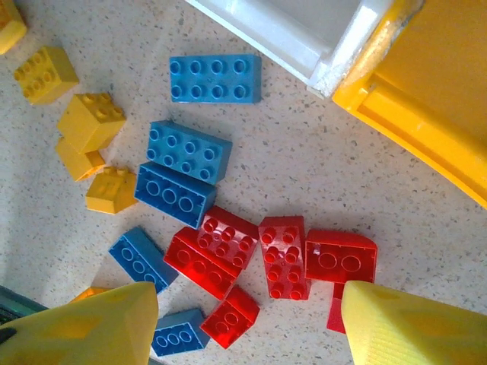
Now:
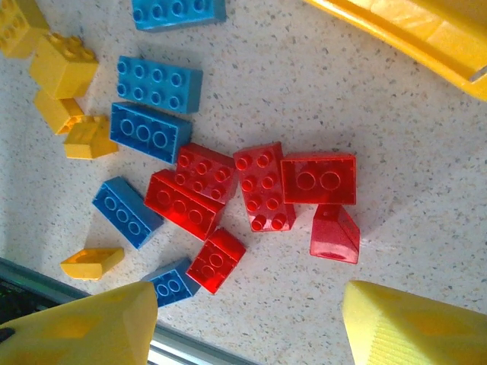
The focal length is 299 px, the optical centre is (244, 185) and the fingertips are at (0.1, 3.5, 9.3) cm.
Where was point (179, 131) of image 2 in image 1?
[206, 200]
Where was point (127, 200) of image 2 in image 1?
[145, 252]
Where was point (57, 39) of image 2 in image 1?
[89, 99]
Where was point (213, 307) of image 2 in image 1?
[220, 355]
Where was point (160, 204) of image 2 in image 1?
[180, 262]
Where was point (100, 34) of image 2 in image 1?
[130, 93]
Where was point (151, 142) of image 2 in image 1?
[177, 205]
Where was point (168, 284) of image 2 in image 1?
[179, 334]
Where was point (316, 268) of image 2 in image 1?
[326, 330]
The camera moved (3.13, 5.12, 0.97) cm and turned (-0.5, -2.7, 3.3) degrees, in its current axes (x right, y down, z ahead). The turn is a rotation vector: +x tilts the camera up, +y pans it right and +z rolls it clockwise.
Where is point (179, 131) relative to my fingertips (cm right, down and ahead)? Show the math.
In image 1: (206, 200)
Lens distortion: small
Corrected for the turn = (206, 200) rotated by (0.5, 2.7, -3.3) degrees = (221, 199)
Parallax in y = 199 - 131 = 68 px
Pixels from centre = 199 - 185 = 14 px
Depth = (focal length * move down - pixels from centre * move ahead) / parallax = (299 * 5.12 - 14 * 0.97) / 68 = (1530.88 - 13.58) / 68 = 1517.3 / 68 = 22.3 cm
Right of the camera = (x - centre x) * depth / focal length = (179 - 244) * 22.3 / 299 = -4.8 cm
Down from the camera = (y - centre y) * depth / focal length = (131 - 185) * 22.3 / 299 = -4.0 cm
Offset = (right, down, depth) - fingertips = (-4.8, -4.0, 22.3) - (0.1, 3.5, 9.3) = (-4.9, -7.5, 13.0) cm
If I closed now, would that point be between the fingertips? no
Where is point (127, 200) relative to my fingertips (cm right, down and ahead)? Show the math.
In image 1: (145, 252)
Lens distortion: small
Corrected for the turn = (145, 252) rotated by (0.5, 2.7, -3.3) degrees = (164, 253)
Parallax in y = 253 - 200 = 53 px
Pixels from centre = 253 - 185 = 68 px
Depth = (focal length * move down - pixels from centre * move ahead) / parallax = (299 * 5.12 - 68 * 0.97) / 53 = (1530.88 - 65.96) / 53 = 1464.92 / 53 = 27.6 cm
Right of the camera = (x - centre x) * depth / focal length = (127 - 244) * 27.6 / 299 = -10.8 cm
Down from the camera = (y - centre y) * depth / focal length = (200 - 185) * 27.6 / 299 = 1.4 cm
Offset = (right, down, depth) - fingertips = (-10.8, 1.4, 27.6) - (0.1, 3.5, 9.3) = (-10.9, -2.1, 18.3) cm
If I closed now, would that point be between the fingertips? no
